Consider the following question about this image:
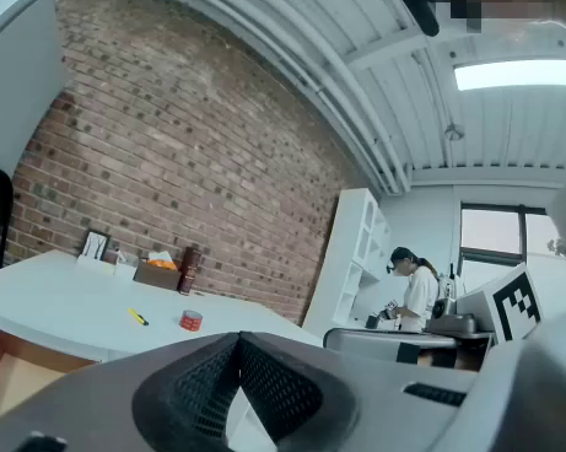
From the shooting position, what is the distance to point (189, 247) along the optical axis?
846 mm

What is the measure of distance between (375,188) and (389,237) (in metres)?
0.86

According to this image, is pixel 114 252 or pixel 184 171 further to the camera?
pixel 184 171

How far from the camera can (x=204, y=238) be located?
0.97 metres

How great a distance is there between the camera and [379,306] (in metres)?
2.05

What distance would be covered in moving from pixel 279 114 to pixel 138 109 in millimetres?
1014

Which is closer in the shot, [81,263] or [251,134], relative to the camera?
[81,263]

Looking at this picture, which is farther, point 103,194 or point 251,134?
point 251,134

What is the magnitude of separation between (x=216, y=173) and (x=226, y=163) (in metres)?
0.09

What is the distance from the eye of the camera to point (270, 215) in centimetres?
132.2

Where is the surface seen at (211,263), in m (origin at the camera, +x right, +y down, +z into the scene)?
(-0.410, 0.220, 1.008)

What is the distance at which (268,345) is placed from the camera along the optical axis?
0.09m

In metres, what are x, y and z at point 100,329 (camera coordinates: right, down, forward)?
(-0.375, 0.221, 0.235)

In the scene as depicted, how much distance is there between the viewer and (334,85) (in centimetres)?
145.7

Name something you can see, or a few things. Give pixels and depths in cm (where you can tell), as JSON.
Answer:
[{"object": "person", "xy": [414, 286]}, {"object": "tape roll", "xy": [192, 318], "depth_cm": 44.9}]

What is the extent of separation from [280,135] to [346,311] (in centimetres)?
159.0

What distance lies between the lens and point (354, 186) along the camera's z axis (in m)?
2.25

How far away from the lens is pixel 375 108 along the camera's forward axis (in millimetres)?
1781
